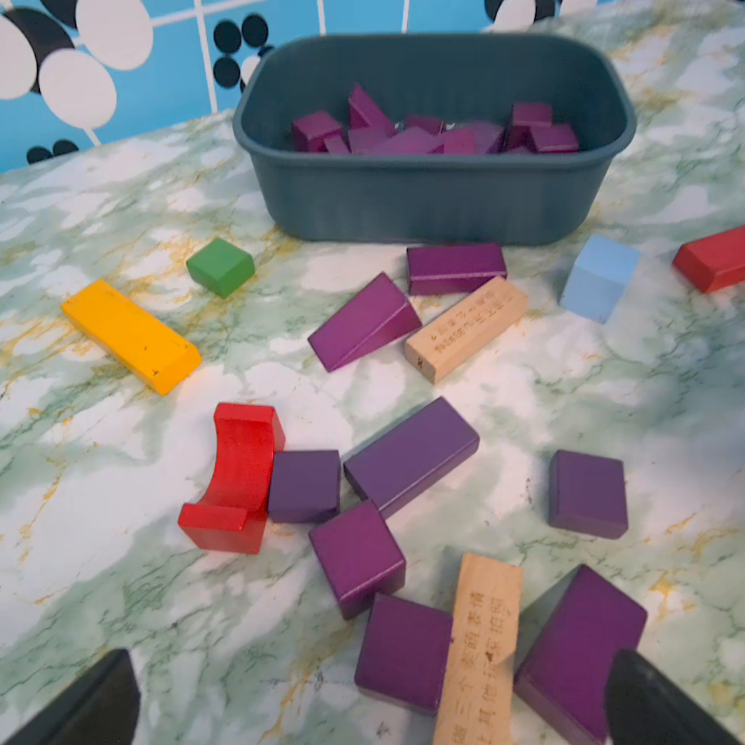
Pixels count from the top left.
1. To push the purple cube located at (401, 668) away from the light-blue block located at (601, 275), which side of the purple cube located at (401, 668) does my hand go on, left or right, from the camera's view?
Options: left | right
right
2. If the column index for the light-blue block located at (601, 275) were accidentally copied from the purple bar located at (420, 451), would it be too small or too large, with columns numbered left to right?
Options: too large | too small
too small
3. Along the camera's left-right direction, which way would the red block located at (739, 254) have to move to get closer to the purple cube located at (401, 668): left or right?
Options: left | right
left
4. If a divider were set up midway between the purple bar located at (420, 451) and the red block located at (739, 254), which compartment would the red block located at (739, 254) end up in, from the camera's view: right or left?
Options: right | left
right
